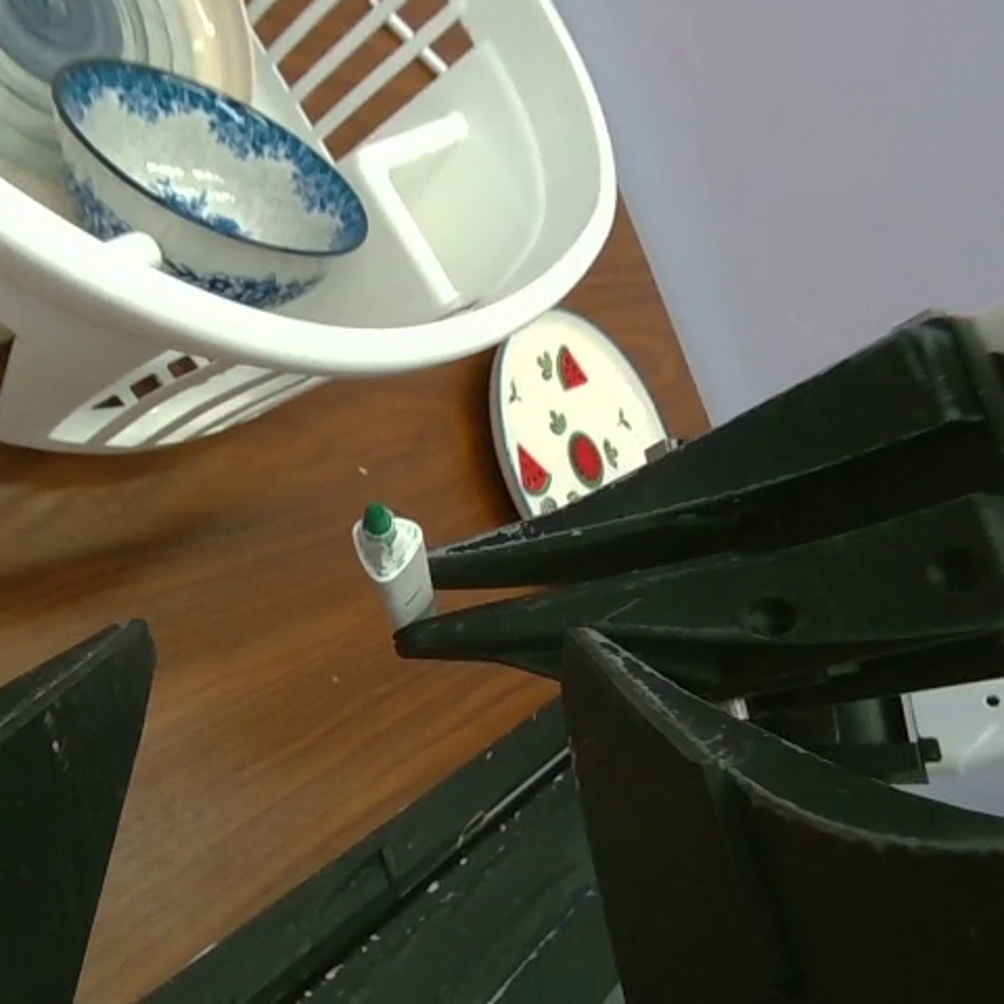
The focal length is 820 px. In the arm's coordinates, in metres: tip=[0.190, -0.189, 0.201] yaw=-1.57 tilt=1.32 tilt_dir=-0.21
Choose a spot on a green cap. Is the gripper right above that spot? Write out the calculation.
Green cap: pixel (381, 528)
Going straight down, the gripper lands at: (13, 744)
Gap right in the image ≈ -0.004 m
Gap up in the image ≈ 0.017 m
Image right, in the arm's axes = (cos(yaw), sin(yaw)) = (cos(-1.57), sin(-1.57)) = (0.001, -1.000)
Image up, in the arm's axes = (-sin(yaw), cos(yaw)) = (1.000, 0.001)
Move = gap right * image right + gap up * image up = -0.004 * (0.001, -1.000) + 0.017 * (1.000, 0.001) = (0.017, 0.004) m
Target = tip + move = (0.190, -0.189) + (0.017, 0.004) = (0.207, -0.185) m
Distance to move = sqrt(0.017^2 + 0.004^2) = 0.017 m
Lined up (within 0.02 m)? 0.017 < 0.02, so yes
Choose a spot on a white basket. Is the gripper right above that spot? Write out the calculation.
White basket: pixel (484, 178)
Going straight down, the gripper lands at: (13, 744)
Gap right in the image ≈ 0.137 m
Gap up in the image ≈ 0.263 m
Image right, in the arm's axes = (cos(yaw), sin(yaw)) = (cos(-1.57), sin(-1.57)) = (0.001, -1.000)
Image up, in the arm's axes = (-sin(yaw), cos(yaw)) = (1.000, 0.001)
Move = gap right * image right + gap up * image up = 0.137 * (0.001, -1.000) + 0.263 * (1.000, 0.001) = (0.263, -0.137) m
Target = tip + move = (0.190, -0.189) + (0.263, -0.137) = (0.453, -0.326) m
Distance to move = sqrt(0.263^2 + (-0.137)^2) = 0.297 m
Lined up (within 0.02 m)? 0.297 >= 0.02, so no
